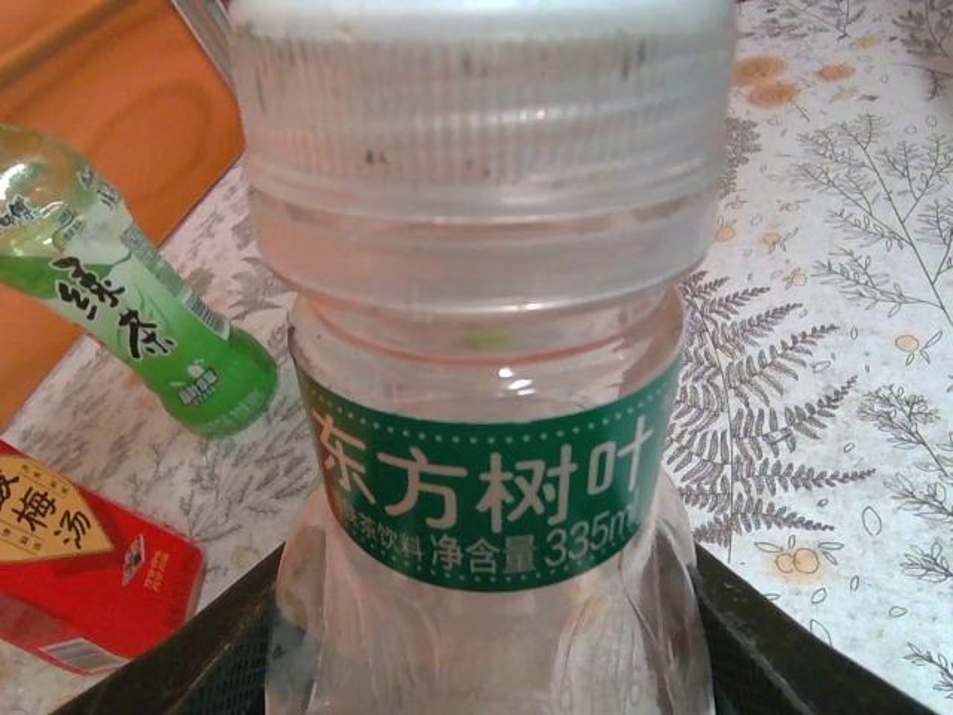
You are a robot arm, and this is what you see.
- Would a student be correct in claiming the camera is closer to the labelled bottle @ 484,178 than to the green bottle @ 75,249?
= yes
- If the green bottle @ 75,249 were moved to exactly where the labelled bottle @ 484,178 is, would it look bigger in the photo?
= yes
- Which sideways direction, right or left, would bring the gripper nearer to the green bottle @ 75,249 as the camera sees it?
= left
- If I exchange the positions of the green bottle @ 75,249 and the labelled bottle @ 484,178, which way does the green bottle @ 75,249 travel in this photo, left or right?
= right
